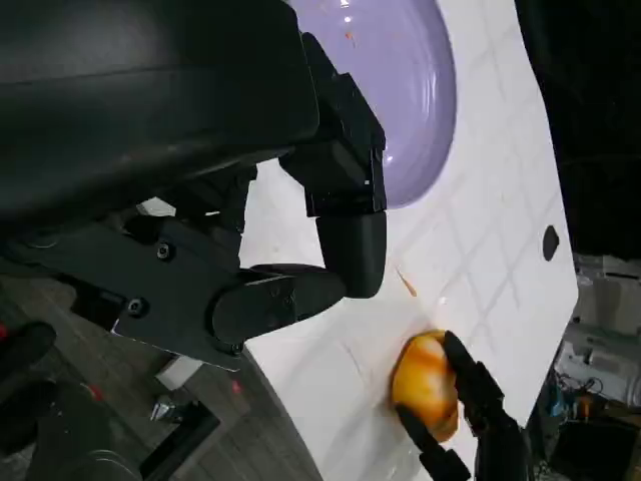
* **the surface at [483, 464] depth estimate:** 0.324 metres
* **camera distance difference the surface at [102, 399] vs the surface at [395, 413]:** 0.459 metres
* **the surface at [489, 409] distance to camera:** 0.352 metres
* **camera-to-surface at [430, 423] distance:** 0.369 metres
